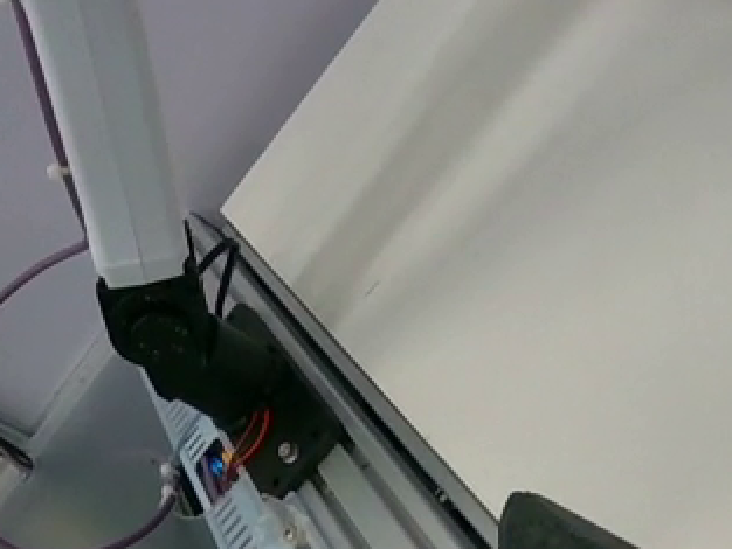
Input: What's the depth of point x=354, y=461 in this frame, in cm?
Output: Estimated at 54.3 centimeters.
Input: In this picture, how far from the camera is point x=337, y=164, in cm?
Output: About 74.3 centimeters from the camera.
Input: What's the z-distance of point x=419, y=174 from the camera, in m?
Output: Close to 0.656 meters.
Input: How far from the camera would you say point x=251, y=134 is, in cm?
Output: Somewhere near 89.2 centimeters.
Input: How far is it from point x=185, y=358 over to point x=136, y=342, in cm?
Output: Best guess: 3.5 centimeters.
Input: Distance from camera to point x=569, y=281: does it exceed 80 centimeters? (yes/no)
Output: No.
